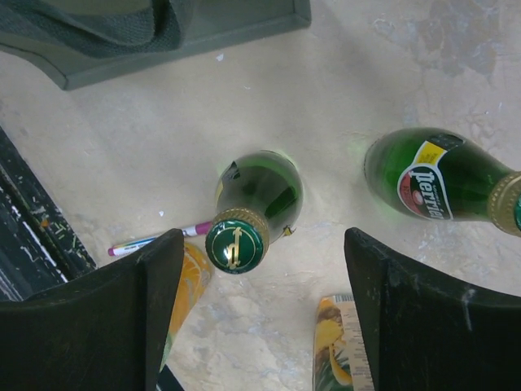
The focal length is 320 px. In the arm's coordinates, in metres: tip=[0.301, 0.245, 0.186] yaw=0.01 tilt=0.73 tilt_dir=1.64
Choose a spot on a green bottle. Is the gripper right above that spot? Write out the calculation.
Green bottle: pixel (260, 190)
Spot straight below the gripper: (263, 233)
Offset right in the picture: about -0.004 m
Offset up in the picture: about 0.015 m
Picture right, in the arm's axes = (cos(yaw), sin(yaw)) = (cos(0.01), sin(0.01)) = (1.000, 0.010)
Picture up, in the arm's axes = (-sin(yaw), cos(yaw)) = (-0.010, 1.000)
Move = offset right * picture right + offset up * picture up = -0.004 * (1.000, 0.010) + 0.015 * (-0.010, 1.000) = (-0.004, 0.015) m
Goal = tip + move = (0.301, 0.245) + (-0.004, 0.015) = (0.297, 0.260) m
Distance to move = sqrt((-0.004)^2 + 0.015^2) = 0.016 m
Lined up (within 0.02 m)? 0.016 < 0.02, so yes
